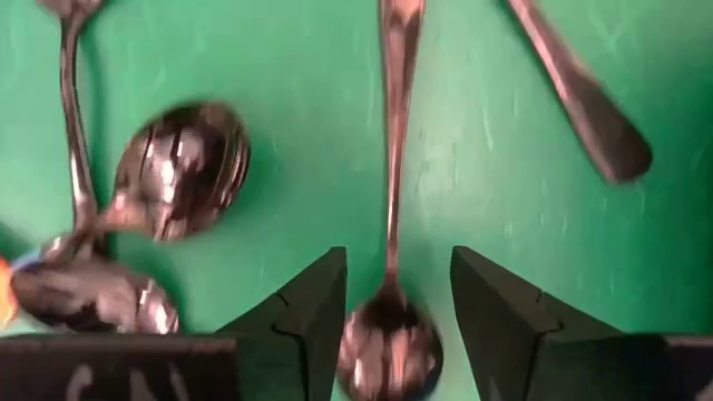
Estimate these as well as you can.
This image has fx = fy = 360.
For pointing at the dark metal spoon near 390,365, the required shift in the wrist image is down.
